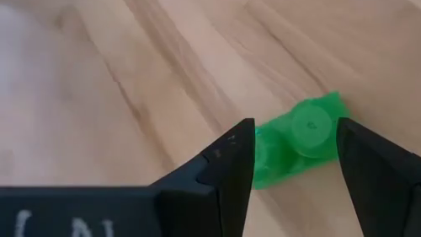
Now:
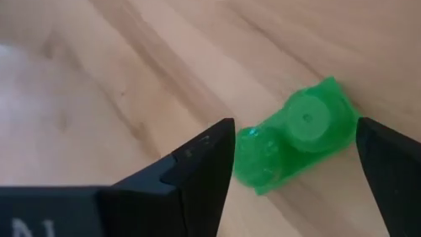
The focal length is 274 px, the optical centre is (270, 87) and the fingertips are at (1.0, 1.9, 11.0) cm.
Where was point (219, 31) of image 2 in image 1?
[235, 31]
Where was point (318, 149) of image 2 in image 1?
[316, 155]
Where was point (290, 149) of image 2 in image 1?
[290, 152]
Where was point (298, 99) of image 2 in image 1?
[304, 108]
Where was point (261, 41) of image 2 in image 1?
[274, 47]
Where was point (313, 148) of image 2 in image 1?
[312, 153]
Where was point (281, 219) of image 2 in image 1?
[268, 215]
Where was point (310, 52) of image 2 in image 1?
[318, 65]
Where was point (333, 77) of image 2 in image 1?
[338, 92]
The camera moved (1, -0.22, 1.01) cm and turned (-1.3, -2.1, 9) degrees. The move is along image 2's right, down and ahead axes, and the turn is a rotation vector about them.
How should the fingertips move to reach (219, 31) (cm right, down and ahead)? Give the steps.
In image 1: (235, 31)
Lens distortion: small
With the camera's turn undone = (235, 31) rotated by (1.3, 2.1, -9) degrees = (236, 30)
Shift in x = 236 - 219 = 17 px
Pixels from centre = 236 - 270 = -34 px
Depth = (focal length * move right - pixels from centre * move ahead) / shift = (274 * 1 - (-34) * 1.01) / 17 = (274 - (-34.34)) / 17 = 308.34 / 17 = 18.1 cm
Right of the camera = (x - centre x) * depth / focal length = (219 - 270) * 18.1 / 274 = -3.4 cm
Down from the camera = (y - centre y) * depth / focal length = (31 - 87) * 18.1 / 274 = -3.7 cm
From the fingertips = (right, down, depth) - fingertips = (-3.4, -3.7, 18.1) - (1.0, 1.9, 11.0) = (-4.4, -5.6, 7.1) cm
Between the fingers? no
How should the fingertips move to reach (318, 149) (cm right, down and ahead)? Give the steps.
In image 1: (316, 155)
Lens distortion: small
With the camera's turn undone = (316, 155) rotated by (1.3, 2.1, -9) degrees = (336, 140)
Shift in x = 336 - 318 = 18 px
Pixels from centre = 336 - 270 = 66 px
Depth = (focal length * move right - pixels from centre * move ahead) / shift = (274 * 1 - 66 * 1.01) / 18 = (274 - 66.66) / 18 = 207.34 / 18 = 11.5 cm
Right of the camera = (x - centre x) * depth / focal length = (318 - 270) * 11.5 / 274 = 2.0 cm
Down from the camera = (y - centre y) * depth / focal length = (149 - 87) * 11.5 / 274 = 2.6 cm
From the fingertips = (right, down, depth) - fingertips = (2.0, 2.6, 11.5) - (1.0, 1.9, 11.0) = (1.0, 0.7, 0.5) cm
Between the fingers? yes
